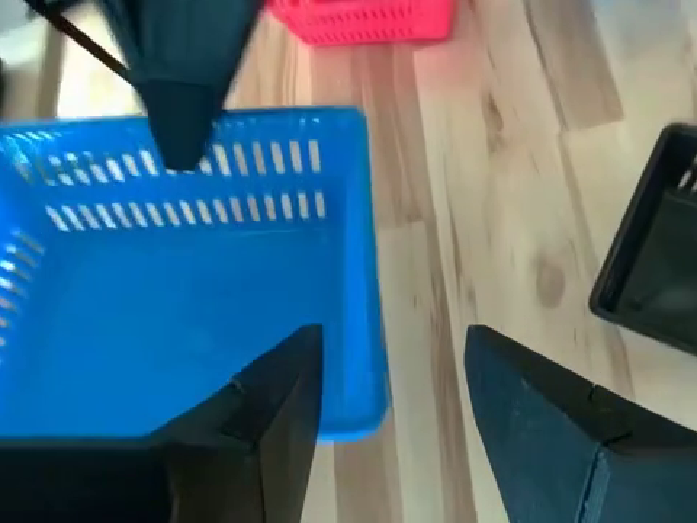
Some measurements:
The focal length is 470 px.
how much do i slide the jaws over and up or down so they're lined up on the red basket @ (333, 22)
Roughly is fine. 3 cm to the left, then 11 cm up
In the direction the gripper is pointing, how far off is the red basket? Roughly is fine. 32 cm
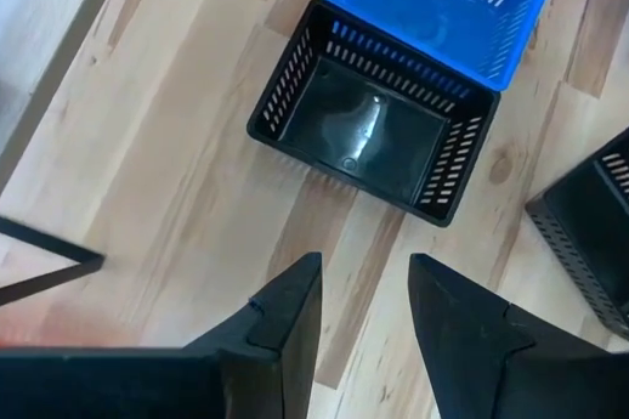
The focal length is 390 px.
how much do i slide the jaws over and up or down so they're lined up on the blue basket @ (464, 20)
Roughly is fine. 10 cm to the right, then 9 cm up
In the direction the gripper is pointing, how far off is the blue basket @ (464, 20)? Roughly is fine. 29 cm
